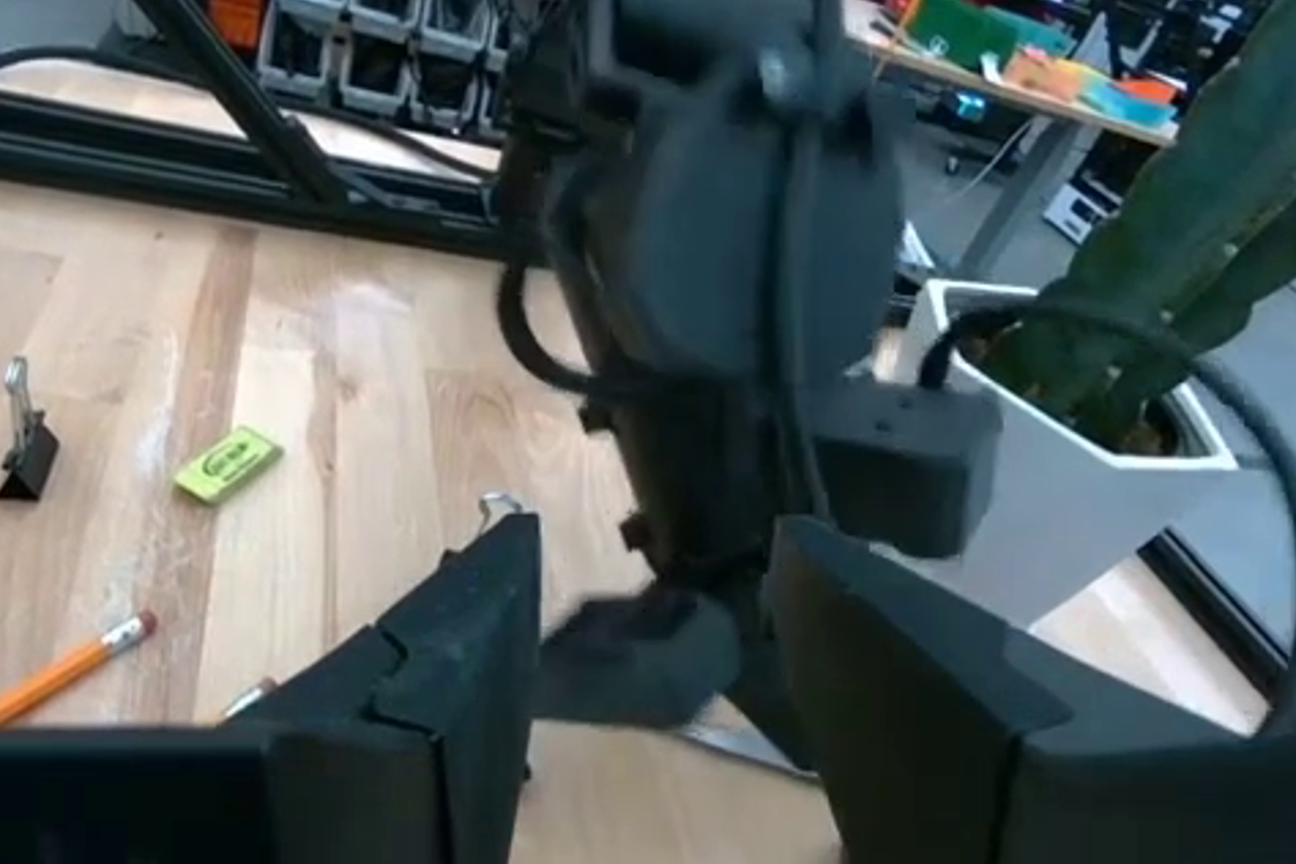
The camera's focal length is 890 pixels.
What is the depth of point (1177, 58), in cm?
357.6
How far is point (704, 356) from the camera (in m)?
0.181
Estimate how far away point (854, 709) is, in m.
0.082
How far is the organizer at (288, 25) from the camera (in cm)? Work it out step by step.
Actual size ≈ 18.4 cm
Opposite edges: (259, 42), (334, 60)
Apparent size = √((334 − 259)² + (60 − 42)²) = 77 px
Distance from the camera = focal length × actual size / apparent size = 890 × 18.4 / 77 = 212.7 cm
